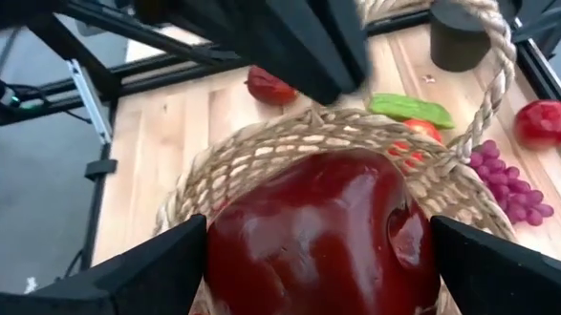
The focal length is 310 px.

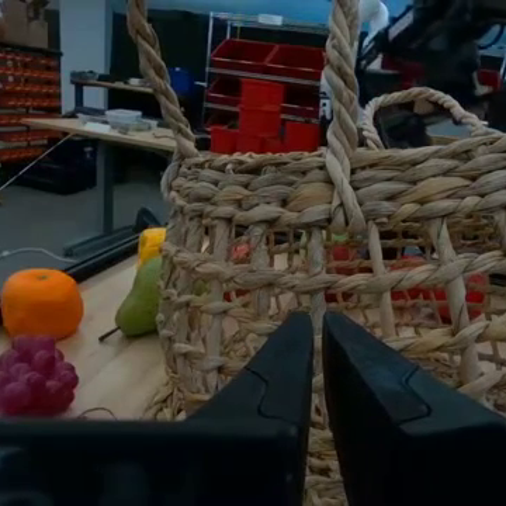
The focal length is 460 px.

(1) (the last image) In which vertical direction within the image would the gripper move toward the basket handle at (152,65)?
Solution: up
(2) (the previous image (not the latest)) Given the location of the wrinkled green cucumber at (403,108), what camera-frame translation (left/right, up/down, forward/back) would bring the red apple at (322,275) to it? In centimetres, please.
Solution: right: 15.6 centimetres, up: 12.3 centimetres and forward: 37.7 centimetres
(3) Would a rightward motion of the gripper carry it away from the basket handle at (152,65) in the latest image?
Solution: yes
